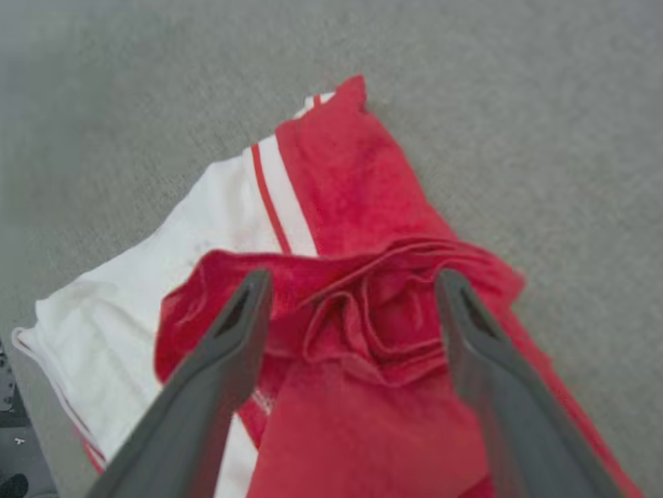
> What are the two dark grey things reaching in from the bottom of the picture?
Your gripper's fingers.
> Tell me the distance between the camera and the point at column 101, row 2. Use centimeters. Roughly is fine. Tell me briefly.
Roughly 24 centimeters.
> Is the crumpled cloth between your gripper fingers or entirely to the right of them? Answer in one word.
Between
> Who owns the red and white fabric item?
I can't tell from the photo.
